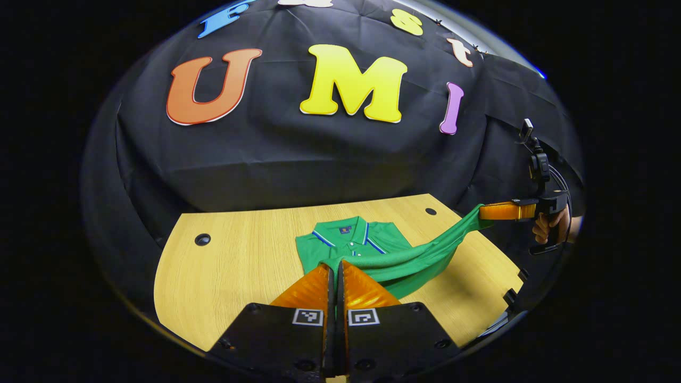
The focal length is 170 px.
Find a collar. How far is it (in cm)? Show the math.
Location: (327, 229)
Edge pixels: (312, 233), (368, 229)
Apparent span = √((368 - 312)² + (233 - 229)²) = 56 px
True span ≈ 15.6 cm
Depth = focal length × true span / apparent span = 170 × 15.6 / 56 = 47.4 cm
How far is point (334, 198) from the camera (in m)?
0.603
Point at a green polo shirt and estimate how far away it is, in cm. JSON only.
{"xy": [370, 243], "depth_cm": 42.2}
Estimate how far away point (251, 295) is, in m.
0.243
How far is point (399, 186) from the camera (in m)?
0.676
